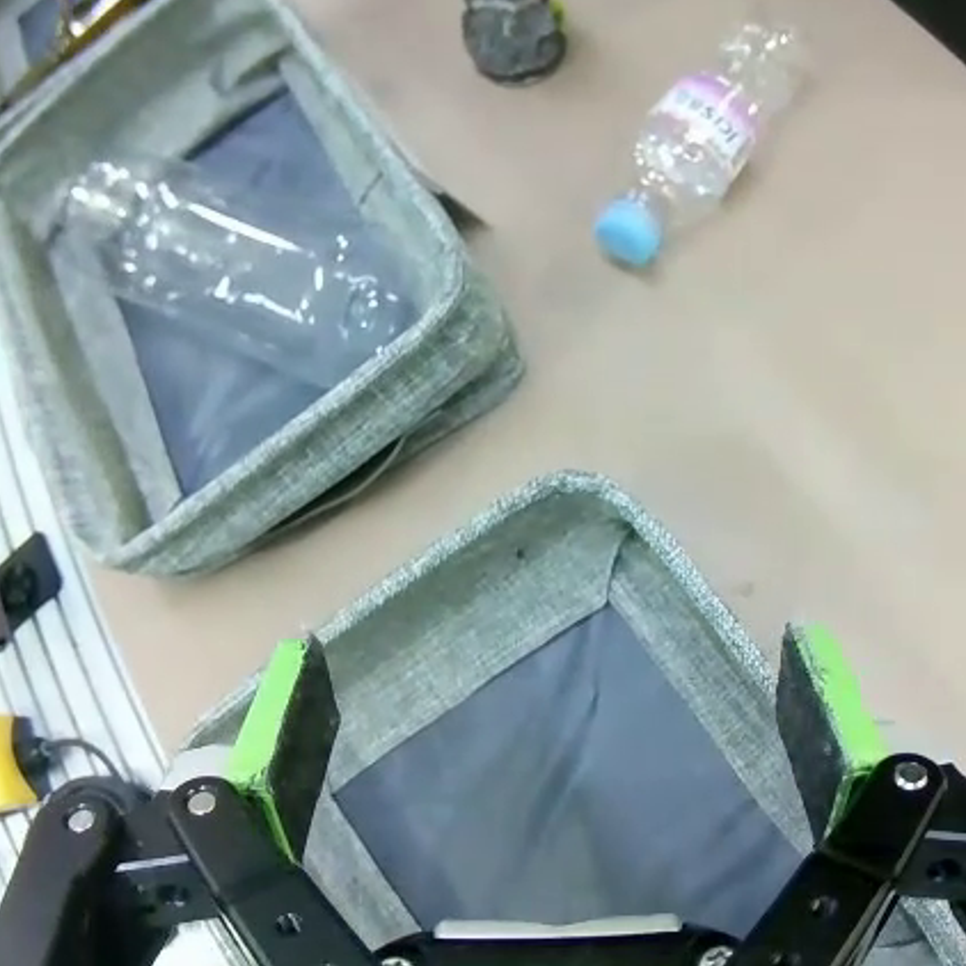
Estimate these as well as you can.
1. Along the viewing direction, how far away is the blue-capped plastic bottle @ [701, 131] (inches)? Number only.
15.0
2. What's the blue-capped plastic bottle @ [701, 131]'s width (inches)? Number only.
2.1
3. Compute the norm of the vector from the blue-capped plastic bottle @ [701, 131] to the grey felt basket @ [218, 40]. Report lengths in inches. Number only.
11.9
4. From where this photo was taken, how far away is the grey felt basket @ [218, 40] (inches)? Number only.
17.8
